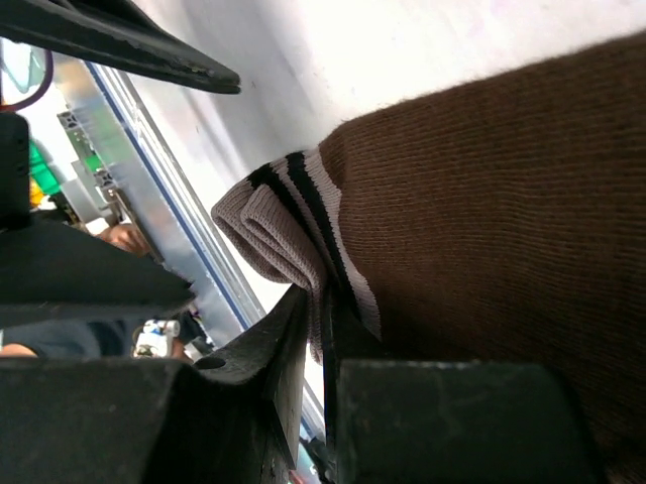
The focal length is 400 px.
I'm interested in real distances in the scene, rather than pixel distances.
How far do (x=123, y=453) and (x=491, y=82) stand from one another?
0.07 meters

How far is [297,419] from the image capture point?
10.4 centimetres

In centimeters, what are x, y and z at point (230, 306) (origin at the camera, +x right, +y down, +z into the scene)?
(-8.8, 5.8, 34.7)

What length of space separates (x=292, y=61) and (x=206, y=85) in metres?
0.02

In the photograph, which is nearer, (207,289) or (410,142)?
(410,142)

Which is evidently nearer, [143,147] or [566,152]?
[566,152]

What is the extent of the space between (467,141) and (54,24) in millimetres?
91

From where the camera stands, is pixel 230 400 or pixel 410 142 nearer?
pixel 230 400

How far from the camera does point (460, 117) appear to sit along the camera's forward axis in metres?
0.07

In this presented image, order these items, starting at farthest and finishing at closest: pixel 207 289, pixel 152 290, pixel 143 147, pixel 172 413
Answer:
pixel 207 289
pixel 143 147
pixel 152 290
pixel 172 413

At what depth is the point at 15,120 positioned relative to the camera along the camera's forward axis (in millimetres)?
137

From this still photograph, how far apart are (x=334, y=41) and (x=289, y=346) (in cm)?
7.0

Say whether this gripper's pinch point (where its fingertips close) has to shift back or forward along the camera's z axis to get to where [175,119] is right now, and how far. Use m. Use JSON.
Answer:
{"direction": "forward", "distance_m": 0.074}

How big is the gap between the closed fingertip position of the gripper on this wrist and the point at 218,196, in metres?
0.11

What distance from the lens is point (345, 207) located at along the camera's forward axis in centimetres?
10.5

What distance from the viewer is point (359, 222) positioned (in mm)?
101

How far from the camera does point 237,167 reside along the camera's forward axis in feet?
0.59

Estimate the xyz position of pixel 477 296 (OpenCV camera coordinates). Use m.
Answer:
(0.030, 0.012, 0.081)

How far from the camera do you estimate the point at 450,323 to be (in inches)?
3.64

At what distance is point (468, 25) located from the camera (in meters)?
0.06

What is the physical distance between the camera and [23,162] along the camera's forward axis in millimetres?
145

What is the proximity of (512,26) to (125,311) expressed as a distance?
0.12 metres

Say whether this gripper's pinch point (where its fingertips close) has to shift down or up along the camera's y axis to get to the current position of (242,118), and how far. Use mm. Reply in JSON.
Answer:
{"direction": "up", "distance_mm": 64}

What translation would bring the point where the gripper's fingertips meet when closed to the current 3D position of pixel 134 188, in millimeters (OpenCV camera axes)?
(-254, -87, 372)

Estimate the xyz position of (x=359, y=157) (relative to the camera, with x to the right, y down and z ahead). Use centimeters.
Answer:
(0.7, -1.9, 9.4)

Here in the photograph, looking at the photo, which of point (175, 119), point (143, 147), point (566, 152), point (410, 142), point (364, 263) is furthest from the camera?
point (143, 147)

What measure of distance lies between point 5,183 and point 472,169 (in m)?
0.16
